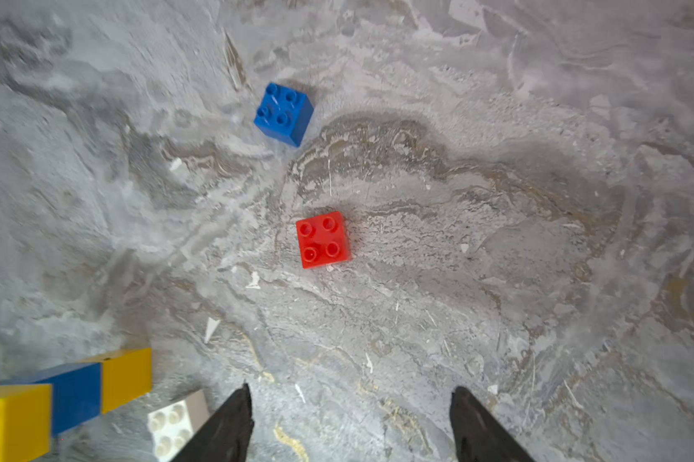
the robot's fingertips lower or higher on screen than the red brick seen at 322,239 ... Lower
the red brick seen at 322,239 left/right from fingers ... Left by 2.2 cm
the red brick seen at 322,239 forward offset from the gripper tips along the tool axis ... 11.1 cm
